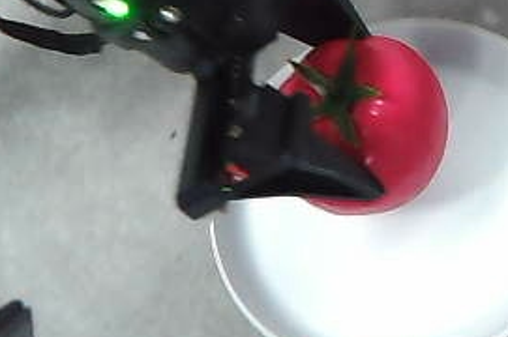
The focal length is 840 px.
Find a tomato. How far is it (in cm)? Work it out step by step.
Position in the image: (377, 96)
Endpoints: (350, 40), (391, 209)
Apparent size = √((391 − 350)² + (209 − 40)²) = 174 px
True size ≈ 7.6 cm
Depth = focal length × true size ÷ apparent size = 840 × 7.6 ÷ 174 = 36.7 cm
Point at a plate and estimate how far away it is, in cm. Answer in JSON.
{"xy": [402, 293], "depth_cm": 39.1}
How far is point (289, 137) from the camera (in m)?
0.31
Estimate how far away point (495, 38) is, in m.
0.42
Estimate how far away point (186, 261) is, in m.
0.44
